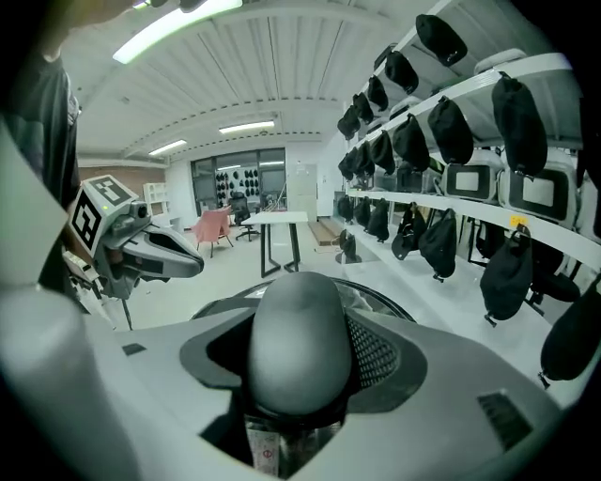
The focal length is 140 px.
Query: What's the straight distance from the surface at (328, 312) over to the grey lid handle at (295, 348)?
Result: 3.2 cm.
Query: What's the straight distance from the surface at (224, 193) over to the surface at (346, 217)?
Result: 461.6 cm.
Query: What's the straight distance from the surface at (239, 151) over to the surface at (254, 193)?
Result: 148.0 cm.
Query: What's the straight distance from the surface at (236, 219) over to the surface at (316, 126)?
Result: 327.8 cm.
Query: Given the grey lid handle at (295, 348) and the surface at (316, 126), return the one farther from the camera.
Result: The surface at (316, 126).
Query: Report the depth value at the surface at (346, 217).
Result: 140.3 cm.
